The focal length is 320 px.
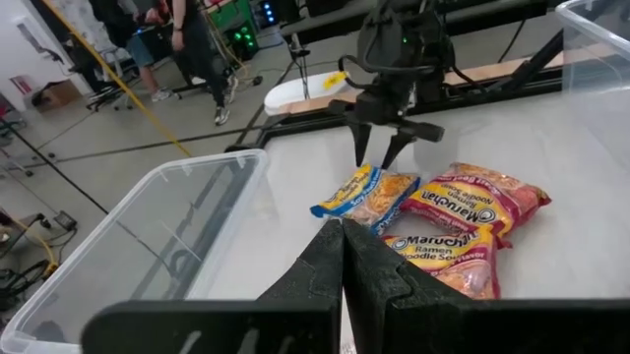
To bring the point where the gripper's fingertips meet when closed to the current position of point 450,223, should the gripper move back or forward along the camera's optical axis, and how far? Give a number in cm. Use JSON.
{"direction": "forward", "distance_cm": 26.3}

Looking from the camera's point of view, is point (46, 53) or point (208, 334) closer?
point (208, 334)

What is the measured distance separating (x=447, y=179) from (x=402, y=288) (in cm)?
38.7

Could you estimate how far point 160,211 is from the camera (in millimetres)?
438

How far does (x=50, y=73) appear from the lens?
16.823 feet

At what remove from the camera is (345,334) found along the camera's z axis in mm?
333

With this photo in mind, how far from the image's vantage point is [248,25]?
5.158m

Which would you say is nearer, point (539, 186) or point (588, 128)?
point (539, 186)

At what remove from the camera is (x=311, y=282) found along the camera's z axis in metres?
0.063

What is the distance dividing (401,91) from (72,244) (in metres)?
2.852

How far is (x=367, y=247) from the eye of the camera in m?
0.081

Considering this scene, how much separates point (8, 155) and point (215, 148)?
129.77 inches

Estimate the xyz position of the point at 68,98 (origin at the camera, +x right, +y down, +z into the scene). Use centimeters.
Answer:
(-428.6, -140.5, 542.3)

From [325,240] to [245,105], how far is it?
139.05 inches

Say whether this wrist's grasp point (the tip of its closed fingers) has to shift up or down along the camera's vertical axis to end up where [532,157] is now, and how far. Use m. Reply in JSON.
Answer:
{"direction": "up", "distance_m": 0.052}

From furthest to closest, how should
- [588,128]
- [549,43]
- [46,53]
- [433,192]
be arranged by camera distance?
1. [46,53]
2. [549,43]
3. [588,128]
4. [433,192]

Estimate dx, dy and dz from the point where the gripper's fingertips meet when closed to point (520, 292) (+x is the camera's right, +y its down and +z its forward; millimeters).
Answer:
(193, 93, 207)

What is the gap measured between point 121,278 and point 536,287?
0.456 metres

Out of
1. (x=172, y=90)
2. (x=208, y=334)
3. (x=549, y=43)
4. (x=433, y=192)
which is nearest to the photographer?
(x=208, y=334)

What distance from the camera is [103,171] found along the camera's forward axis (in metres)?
3.243

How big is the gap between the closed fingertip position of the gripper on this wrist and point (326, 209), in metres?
0.343

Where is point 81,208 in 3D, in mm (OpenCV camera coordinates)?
(-2077, 251, 2773)

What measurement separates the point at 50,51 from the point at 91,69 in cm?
55.5

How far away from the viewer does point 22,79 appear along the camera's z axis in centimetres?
488.6

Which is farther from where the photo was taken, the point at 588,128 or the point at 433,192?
the point at 588,128

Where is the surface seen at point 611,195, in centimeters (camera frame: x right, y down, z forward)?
(34.4, 1.7, 36.9)

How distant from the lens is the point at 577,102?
0.488m
